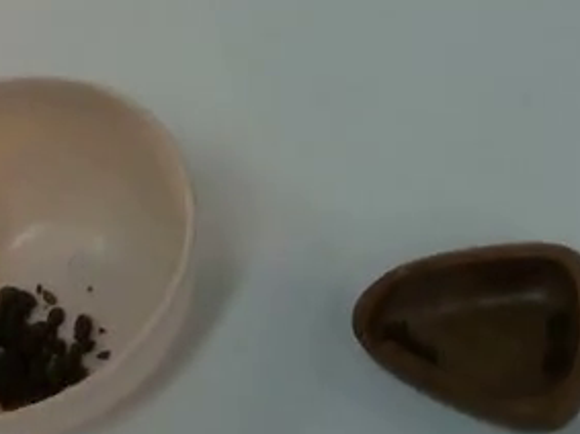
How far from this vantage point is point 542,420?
444 millimetres

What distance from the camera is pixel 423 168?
536 millimetres

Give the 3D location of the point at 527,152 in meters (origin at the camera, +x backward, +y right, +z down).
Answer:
(-0.531, 0.102, -0.028)

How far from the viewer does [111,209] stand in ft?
1.74

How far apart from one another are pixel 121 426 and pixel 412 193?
0.15m

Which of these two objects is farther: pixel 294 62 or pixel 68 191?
pixel 294 62

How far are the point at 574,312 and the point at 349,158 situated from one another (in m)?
0.13

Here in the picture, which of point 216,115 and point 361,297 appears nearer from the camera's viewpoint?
point 361,297

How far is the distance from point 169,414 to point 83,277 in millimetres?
75

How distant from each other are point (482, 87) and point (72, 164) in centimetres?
18.2

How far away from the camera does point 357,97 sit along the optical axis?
0.56 m

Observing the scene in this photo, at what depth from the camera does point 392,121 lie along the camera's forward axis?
55.2 centimetres

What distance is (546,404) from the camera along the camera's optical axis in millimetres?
444

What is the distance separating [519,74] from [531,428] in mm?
173

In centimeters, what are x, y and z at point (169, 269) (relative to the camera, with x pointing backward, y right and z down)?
(-52.2, -5.0, 2.2)

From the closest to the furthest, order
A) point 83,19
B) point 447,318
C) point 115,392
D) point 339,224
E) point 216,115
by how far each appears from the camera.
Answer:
1. point 115,392
2. point 447,318
3. point 339,224
4. point 216,115
5. point 83,19

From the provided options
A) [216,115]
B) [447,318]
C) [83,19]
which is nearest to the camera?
[447,318]

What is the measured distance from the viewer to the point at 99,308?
520 mm

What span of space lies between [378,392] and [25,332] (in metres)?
0.15

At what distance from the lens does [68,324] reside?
0.52m

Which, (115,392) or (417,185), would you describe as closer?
(115,392)

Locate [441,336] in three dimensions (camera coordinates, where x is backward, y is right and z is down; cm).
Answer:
(-48.2, 5.9, 4.7)

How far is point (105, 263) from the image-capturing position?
53.1cm
